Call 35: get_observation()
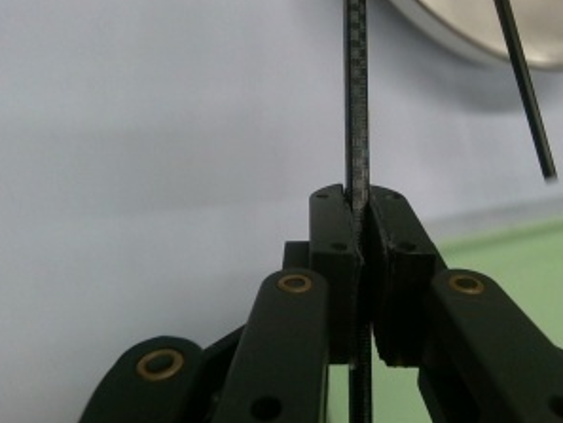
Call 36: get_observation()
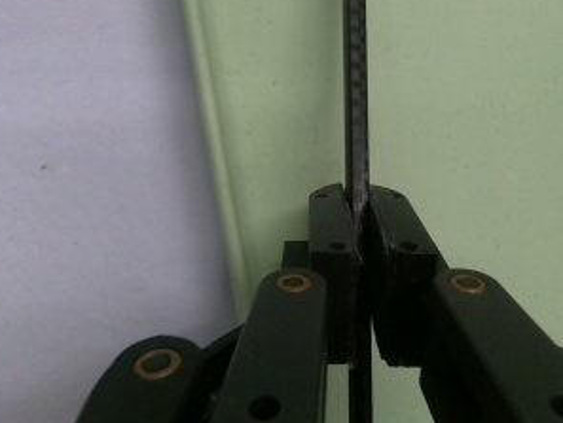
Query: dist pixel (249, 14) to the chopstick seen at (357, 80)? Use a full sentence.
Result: Going straight from pixel (249, 14) to the chopstick seen at (357, 80) covers 0.038 m.
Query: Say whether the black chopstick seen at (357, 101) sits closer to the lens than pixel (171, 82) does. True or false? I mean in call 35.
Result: true
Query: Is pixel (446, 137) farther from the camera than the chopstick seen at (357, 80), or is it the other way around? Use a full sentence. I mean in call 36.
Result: Of pixel (446, 137) and the chopstick seen at (357, 80), the more distant from the viewpoint is pixel (446, 137).
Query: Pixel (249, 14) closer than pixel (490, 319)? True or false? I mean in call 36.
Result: false
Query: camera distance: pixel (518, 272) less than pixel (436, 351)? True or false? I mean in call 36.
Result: false
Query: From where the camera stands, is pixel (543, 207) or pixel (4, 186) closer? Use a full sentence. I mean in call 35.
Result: Out of pixel (543, 207) and pixel (4, 186), closest to the camera is pixel (4, 186).
